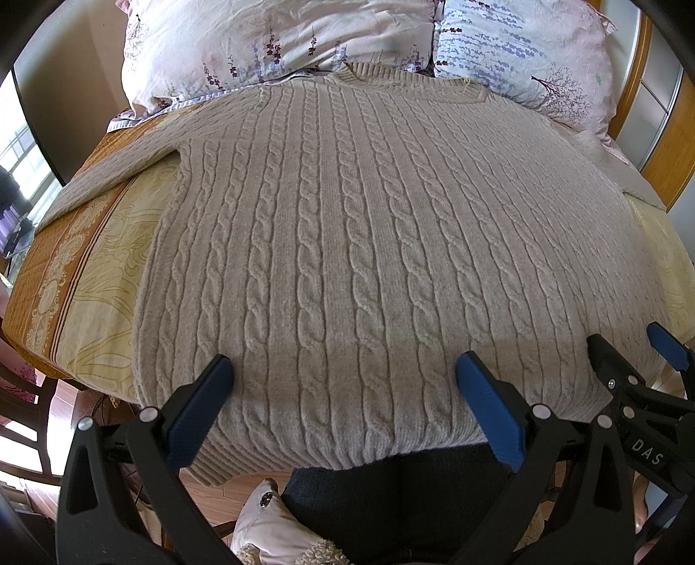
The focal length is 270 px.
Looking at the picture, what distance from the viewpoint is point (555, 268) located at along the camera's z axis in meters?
0.115

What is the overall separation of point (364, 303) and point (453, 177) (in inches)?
4.37

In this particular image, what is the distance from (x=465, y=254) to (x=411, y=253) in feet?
0.092

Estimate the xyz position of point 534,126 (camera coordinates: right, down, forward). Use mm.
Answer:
(244, -207, 228)

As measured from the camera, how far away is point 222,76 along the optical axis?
258 mm

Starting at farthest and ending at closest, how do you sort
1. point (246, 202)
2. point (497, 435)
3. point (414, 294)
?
point (246, 202)
point (414, 294)
point (497, 435)

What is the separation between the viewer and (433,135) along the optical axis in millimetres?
184

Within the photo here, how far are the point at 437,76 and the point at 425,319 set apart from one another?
1.222ft

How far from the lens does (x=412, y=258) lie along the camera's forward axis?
0.117 metres

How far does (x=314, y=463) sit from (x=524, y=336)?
103 millimetres

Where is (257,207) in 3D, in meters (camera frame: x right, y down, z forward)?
(-0.046, -0.044, 0.133)

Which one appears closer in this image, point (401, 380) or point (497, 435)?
point (497, 435)

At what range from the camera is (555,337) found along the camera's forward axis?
0.095 m

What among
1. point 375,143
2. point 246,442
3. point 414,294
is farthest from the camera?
point 375,143

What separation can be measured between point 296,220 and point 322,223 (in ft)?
0.043

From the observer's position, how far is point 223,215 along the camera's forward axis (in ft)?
0.426

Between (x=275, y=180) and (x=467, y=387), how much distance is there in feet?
0.474

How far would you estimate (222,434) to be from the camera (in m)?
0.082

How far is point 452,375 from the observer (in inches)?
3.62

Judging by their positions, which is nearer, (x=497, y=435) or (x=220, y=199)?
(x=497, y=435)

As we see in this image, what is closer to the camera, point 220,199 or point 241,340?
point 241,340

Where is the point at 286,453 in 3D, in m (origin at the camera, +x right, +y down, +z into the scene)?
(-0.021, 0.061, 0.084)

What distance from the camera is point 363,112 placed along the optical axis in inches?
8.10
